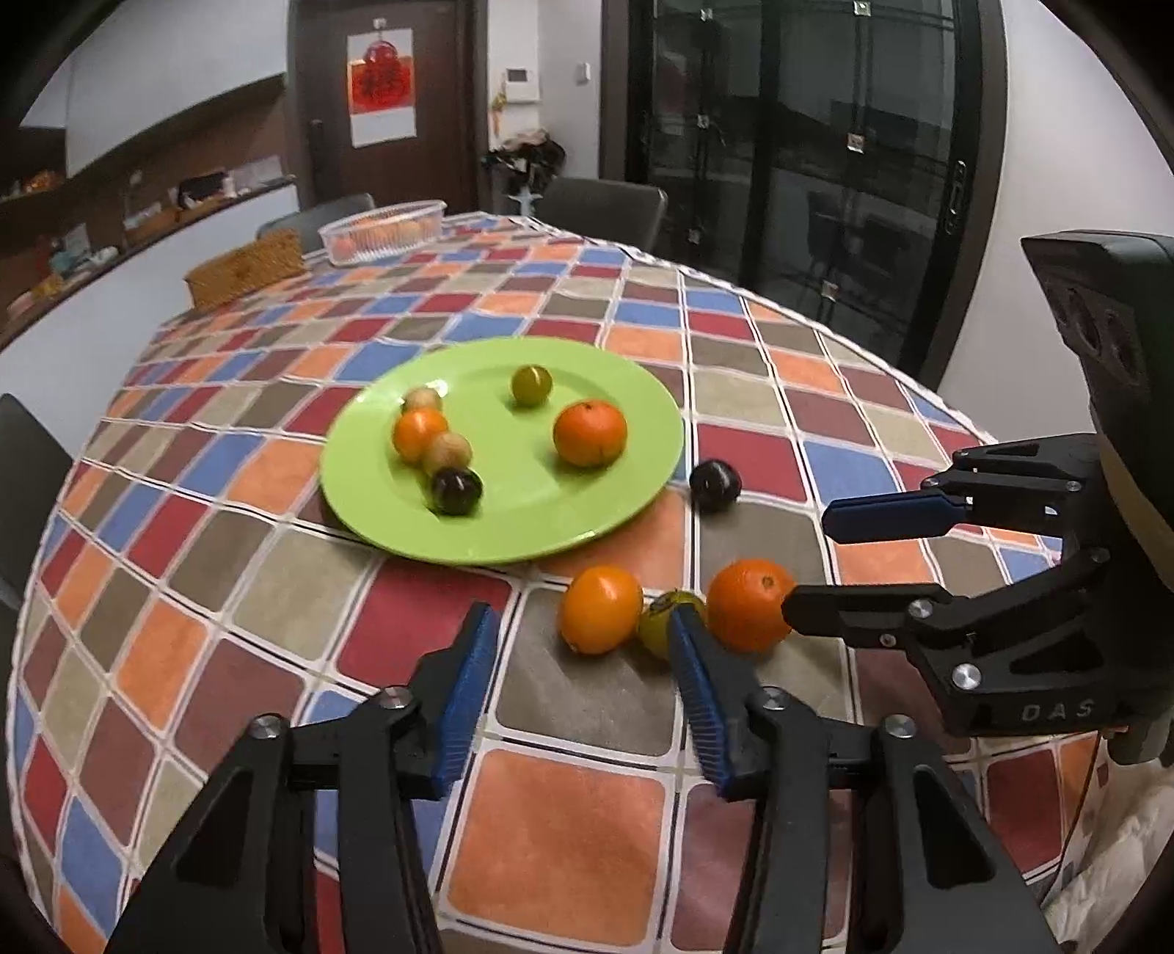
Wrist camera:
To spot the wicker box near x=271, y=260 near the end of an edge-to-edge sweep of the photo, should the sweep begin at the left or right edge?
right
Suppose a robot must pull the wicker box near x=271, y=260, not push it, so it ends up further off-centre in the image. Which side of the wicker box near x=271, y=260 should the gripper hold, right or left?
left
